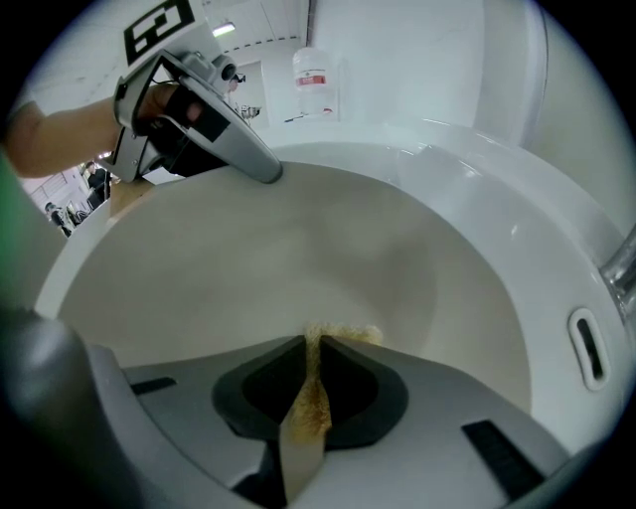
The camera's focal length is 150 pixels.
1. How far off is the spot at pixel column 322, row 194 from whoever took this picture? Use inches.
5.1 in
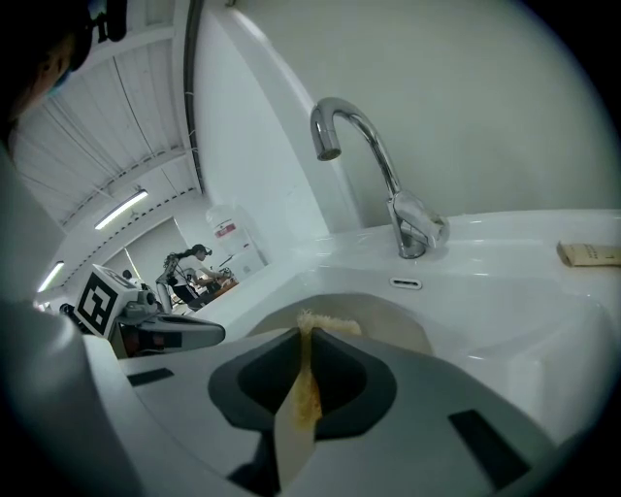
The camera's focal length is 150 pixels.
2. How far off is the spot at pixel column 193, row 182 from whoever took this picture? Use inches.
100.4 in
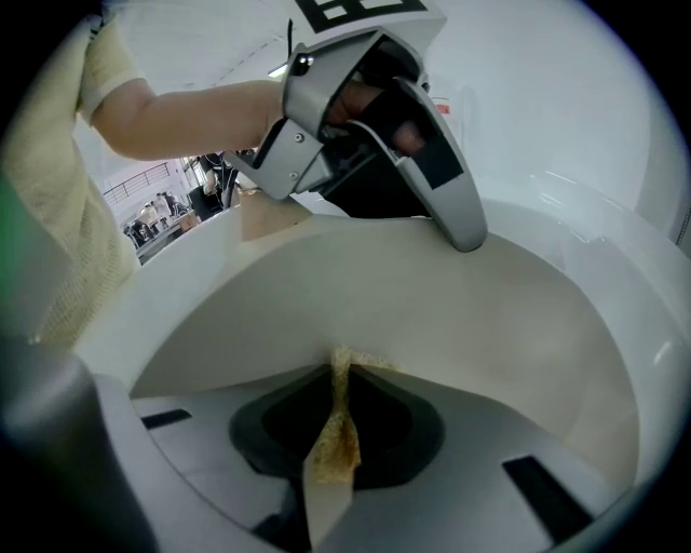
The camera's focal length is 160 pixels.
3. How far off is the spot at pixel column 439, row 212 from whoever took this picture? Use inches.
3.2 in
